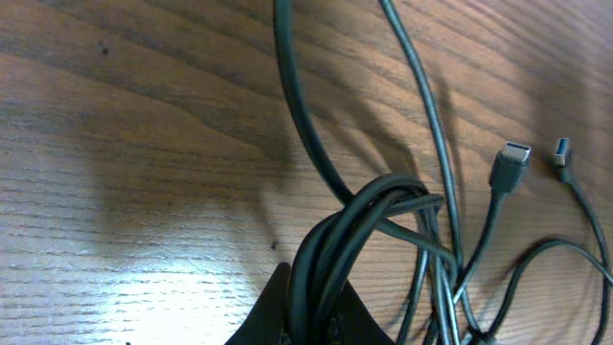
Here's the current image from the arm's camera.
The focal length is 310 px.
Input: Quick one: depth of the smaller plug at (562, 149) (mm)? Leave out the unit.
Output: 188
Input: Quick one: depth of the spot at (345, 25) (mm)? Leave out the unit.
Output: 125
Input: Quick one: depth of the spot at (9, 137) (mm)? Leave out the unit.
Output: 88
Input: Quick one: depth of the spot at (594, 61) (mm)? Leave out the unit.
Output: 201
